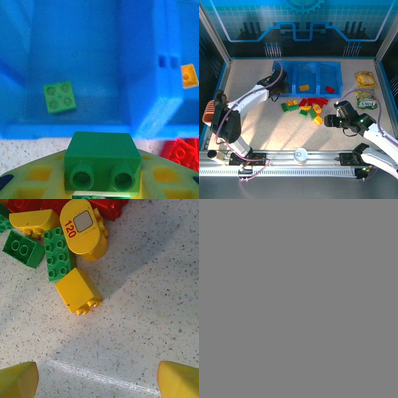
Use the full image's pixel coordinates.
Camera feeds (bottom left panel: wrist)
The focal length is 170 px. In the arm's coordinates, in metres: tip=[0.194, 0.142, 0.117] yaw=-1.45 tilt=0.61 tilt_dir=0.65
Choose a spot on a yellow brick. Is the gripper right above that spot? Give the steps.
Yellow brick: pixel (79, 290)
Where the gripper would land: (128, 341)
Error right in the image ~ -0.045 m
Error up in the image ~ 0.056 m
Image right, in the arm's axes = (cos(yaw), sin(yaw)) = (cos(-1.45), sin(-1.45)) = (0.121, -0.993)
Image up, in the arm's axes = (-sin(yaw), cos(yaw)) = (0.993, 0.121)
Move = error right * image right + error up * image up = -0.045 * (0.121, -0.993) + 0.056 * (0.993, 0.121) = (0.050, 0.051) m
Target = tip + move = (0.194, 0.142) + (0.050, 0.051) = (0.244, 0.193) m
Distance to move = sqrt(0.050**2 + 0.051**2) = 0.071 m
Lined up (within 0.02 m)? 0.071 >= 0.02, so no
